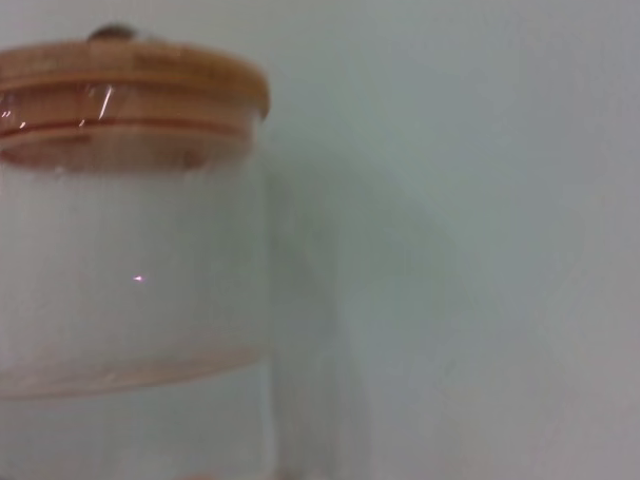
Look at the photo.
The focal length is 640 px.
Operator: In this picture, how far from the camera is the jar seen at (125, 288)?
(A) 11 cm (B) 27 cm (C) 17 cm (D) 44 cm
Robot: (B) 27 cm
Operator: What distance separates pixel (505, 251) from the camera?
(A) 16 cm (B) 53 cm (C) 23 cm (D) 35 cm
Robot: (D) 35 cm
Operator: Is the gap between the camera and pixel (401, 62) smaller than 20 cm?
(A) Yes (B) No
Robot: (B) No
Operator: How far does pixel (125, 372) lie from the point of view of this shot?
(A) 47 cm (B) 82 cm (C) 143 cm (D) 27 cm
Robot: (D) 27 cm
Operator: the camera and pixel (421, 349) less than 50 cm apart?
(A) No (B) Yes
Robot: (B) Yes
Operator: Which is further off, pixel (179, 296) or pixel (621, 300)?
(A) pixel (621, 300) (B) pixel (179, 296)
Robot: (A) pixel (621, 300)
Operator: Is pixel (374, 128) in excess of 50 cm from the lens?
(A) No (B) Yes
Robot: (A) No
